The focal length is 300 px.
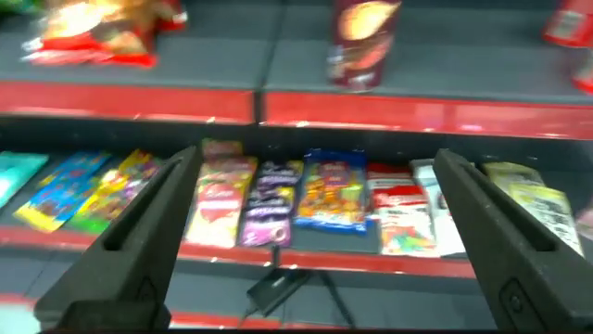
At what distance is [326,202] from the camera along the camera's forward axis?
28.52 inches

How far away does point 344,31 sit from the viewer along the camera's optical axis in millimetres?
324

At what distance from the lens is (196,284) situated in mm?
1005

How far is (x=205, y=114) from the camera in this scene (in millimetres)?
394

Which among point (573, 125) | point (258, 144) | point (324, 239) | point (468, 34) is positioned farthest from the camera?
point (258, 144)

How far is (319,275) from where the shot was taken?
1.041 metres

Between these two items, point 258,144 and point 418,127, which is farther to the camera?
point 258,144

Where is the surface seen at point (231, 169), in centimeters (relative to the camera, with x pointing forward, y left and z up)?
(80.6, 17.5, 1.6)

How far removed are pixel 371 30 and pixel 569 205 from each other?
2.534 feet

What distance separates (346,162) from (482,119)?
447 millimetres

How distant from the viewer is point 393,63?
416 millimetres

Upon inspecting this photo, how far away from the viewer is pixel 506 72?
396 mm

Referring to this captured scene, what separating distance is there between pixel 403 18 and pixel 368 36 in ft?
0.877

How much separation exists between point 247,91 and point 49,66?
0.301 meters

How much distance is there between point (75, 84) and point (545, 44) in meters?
0.674

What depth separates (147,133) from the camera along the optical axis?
0.860 meters

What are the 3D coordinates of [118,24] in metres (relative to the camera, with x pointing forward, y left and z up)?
(0.404, 0.241, 0.204)

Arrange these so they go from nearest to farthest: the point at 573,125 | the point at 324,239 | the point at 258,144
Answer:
the point at 573,125, the point at 324,239, the point at 258,144

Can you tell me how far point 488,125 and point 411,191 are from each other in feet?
1.252

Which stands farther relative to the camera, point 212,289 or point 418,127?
point 212,289

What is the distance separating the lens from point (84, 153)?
853mm

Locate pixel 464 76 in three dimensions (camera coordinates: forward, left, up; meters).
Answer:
(0.389, -0.216, 0.128)

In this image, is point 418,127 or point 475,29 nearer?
point 418,127
